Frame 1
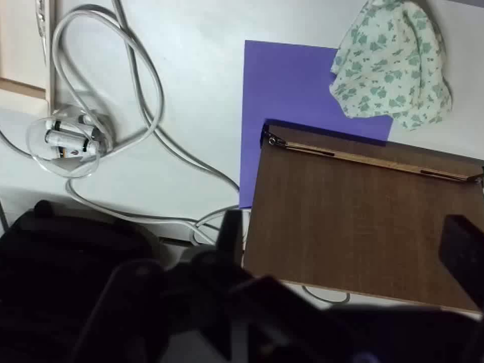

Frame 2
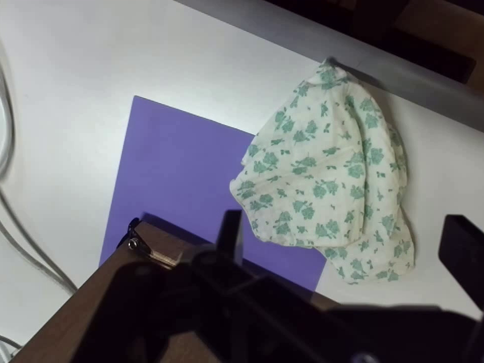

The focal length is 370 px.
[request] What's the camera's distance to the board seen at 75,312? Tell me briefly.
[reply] Depth: 35.4 cm.
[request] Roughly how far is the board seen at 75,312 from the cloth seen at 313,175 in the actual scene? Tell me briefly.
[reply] Looks like 25.5 cm.
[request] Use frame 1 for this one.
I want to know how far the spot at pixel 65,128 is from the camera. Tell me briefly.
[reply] The camera is 67.1 cm from the spot at pixel 65,128.
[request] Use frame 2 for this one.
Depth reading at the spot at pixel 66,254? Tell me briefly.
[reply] It's about 49.2 cm away.
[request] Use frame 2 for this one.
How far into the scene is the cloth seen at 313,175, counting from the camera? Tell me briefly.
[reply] Estimated at 36.2 cm.
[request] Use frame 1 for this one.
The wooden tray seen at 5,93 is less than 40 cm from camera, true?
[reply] No
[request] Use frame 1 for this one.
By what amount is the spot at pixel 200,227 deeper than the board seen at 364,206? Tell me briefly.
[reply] 23.7 cm farther.
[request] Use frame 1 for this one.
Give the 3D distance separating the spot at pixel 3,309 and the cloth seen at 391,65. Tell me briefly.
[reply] Somewhere around 77.3 cm.
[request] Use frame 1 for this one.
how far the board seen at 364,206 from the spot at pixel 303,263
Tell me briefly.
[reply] Looks like 14.7 cm.
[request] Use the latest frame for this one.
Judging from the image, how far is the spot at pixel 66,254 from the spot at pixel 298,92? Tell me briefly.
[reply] Around 35.8 cm, point to point.
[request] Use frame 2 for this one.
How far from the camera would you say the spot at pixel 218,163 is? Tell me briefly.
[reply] Looks like 41.5 cm.
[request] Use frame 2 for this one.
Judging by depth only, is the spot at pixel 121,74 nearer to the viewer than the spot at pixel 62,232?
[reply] Yes
